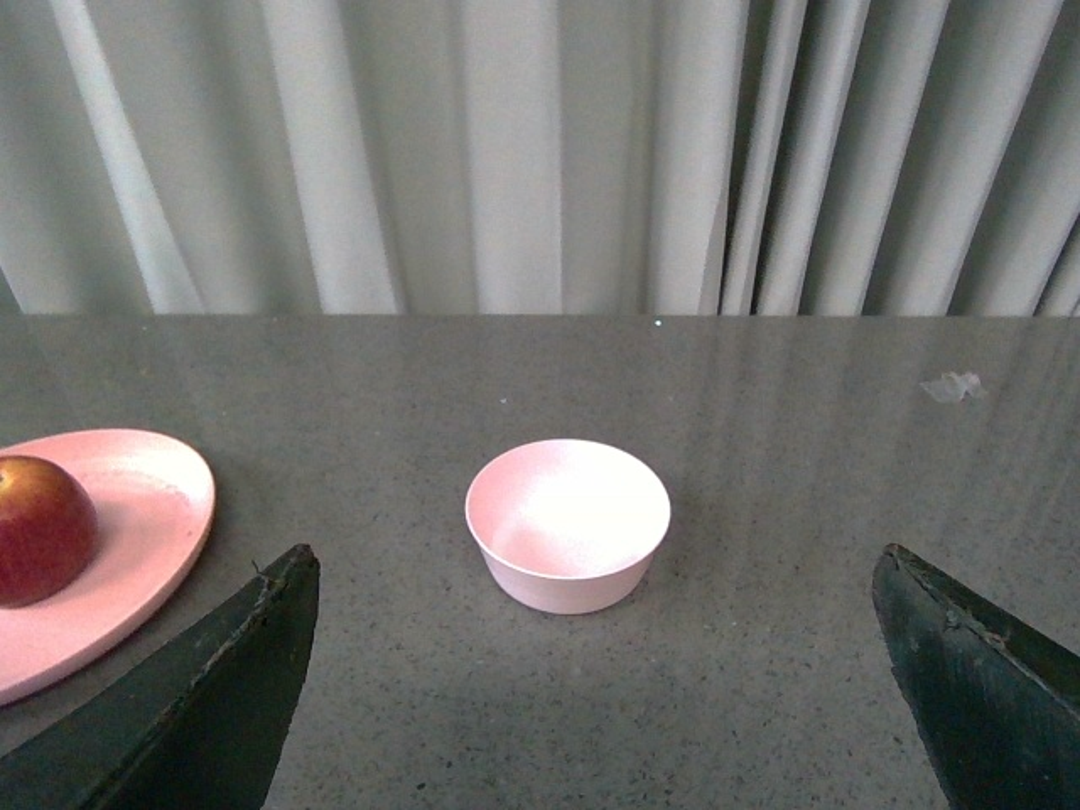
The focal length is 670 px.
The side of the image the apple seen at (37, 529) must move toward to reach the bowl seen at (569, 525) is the right.
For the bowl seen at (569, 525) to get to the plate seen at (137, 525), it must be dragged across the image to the left.
